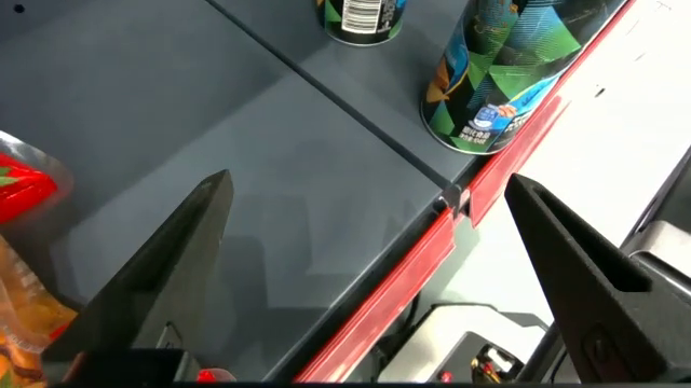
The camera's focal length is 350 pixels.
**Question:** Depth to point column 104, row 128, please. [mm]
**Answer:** 223 millimeters

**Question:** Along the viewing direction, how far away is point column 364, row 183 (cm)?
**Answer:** 22.0 centimeters

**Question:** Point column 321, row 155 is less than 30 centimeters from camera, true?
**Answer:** yes

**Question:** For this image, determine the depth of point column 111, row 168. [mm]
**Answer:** 212 millimeters

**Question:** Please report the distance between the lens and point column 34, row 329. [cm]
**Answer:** 14.0 centimeters

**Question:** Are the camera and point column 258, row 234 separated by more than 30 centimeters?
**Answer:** no

